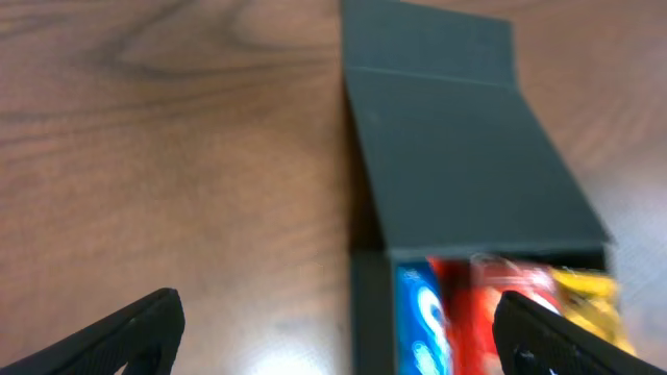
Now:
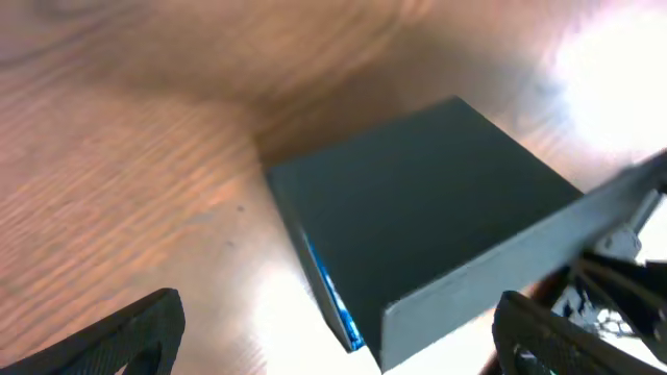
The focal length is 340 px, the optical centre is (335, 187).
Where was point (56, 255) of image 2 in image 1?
hidden
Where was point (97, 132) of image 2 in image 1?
[223, 183]
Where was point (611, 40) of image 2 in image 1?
out of view
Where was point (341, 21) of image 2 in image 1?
hidden
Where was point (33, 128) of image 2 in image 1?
[158, 154]
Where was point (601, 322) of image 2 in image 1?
out of view
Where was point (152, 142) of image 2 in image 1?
[277, 216]
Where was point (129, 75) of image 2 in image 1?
[284, 132]
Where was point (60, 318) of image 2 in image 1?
out of view
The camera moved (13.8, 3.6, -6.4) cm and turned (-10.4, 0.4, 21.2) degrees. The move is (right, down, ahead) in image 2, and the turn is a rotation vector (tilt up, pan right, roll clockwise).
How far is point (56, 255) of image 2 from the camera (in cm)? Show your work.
In image 1: hidden, so can't triangulate
Depth ~ 31.2 cm
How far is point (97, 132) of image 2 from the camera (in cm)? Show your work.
In image 1: (223, 183)
Lens distortion: small
Corrected for the turn = (223, 183) rotated by (10.4, -0.4, -21.2) degrees = (214, 164)
Disparity in x = 214 - 97 = 117 px
Pixels from centre = 214 - 335 = -121 px
Depth = (focal length * move right - pixels from centre * move ahead) / disparity = (340 * 13.8 - (-121) * (-6.4)) / 117 = (4692 - 774.4) / 117 = 3917.6 / 117 = 33.5 cm
